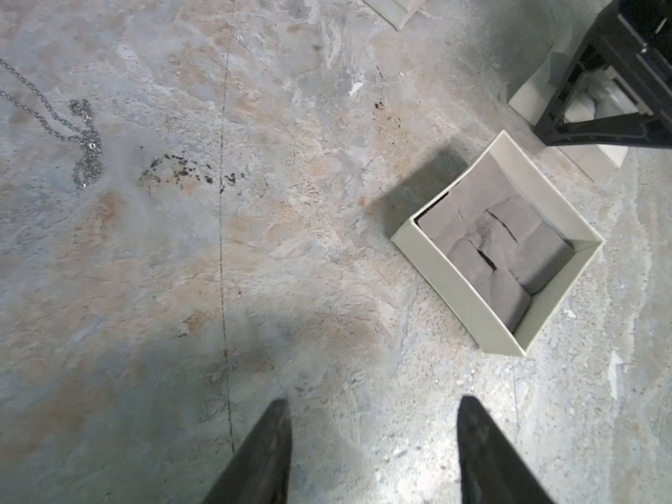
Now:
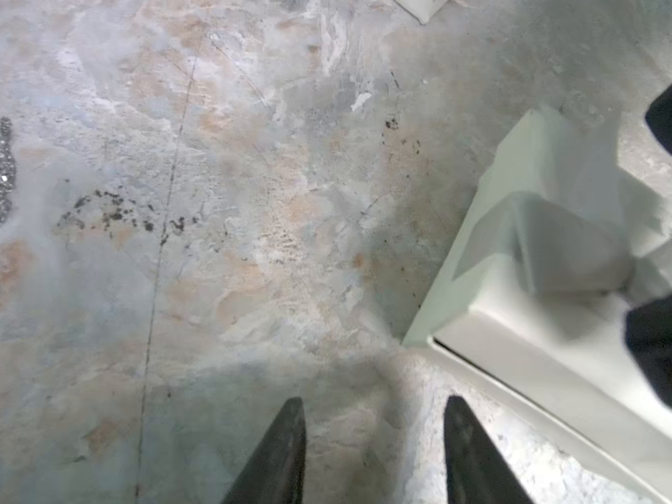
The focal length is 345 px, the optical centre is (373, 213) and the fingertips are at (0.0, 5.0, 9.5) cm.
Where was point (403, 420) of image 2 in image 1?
[399, 302]
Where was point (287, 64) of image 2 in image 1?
[298, 59]
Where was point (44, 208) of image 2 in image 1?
[127, 167]
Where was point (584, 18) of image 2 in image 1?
[515, 27]
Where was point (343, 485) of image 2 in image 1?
[363, 343]
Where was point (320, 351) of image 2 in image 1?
[340, 261]
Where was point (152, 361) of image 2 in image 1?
[225, 271]
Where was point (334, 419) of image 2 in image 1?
[353, 303]
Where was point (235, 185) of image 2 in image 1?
[269, 150]
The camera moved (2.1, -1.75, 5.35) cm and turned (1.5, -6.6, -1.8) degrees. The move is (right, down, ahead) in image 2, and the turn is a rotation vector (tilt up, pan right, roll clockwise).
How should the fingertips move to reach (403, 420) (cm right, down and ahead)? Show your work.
In image 1: (399, 302)
Lens distortion: small
With the camera's turn undone = (399, 302) rotated by (-1.5, 6.6, 1.8) degrees = (437, 315)
Disparity in y = 315 − 420 = -105 px
Pixels from centre = 315 − 213 = 102 px
Depth = (focal length × move down − pixels from centre × move ahead) / disparity = (345 × (-1.75) − 102 × 5.35) / (-105) = (-603.75 − 545.7) / (-105) = -1149.45 / (-105) = 10.9 cm
Right of the camera ≈ 1.0 cm
Down from the camera ≈ 6.1 cm
From the fingertips = (right, down, depth) − fingertips = (1.0, 6.1, 10.9) − (0.0, 5.0, 9.5) = (1.0, 1.1, 1.4) cm
Between the fingers? maybe
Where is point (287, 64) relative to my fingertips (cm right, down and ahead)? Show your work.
In image 1: (298, 59)
Lens distortion: small
With the camera's turn undone = (298, 59) rotated by (-1.5, 6.6, 1.8) degrees = (344, 71)
Disparity in x = 344 − 287 = 57 px
Pixels from centre = 344 − 373 = -29 px
Depth = (focal length × move right − pixels from centre × move ahead) / disparity = (345 × 2.1 − (-29) × 5.35) / 57 = (724.5 − (-155.15)) / 57 = 879.65 / 57 = 15.4 cm
Right of the camera ≈ -3.9 cm
Down from the camera ≈ -6.2 cm
From the fingertips = (right, down, depth) − fingertips = (-3.9, -6.2, 15.4) − (0.0, 5.0, 9.5) = (-3.9, -11.2, 5.9) cm
Between the fingers? no
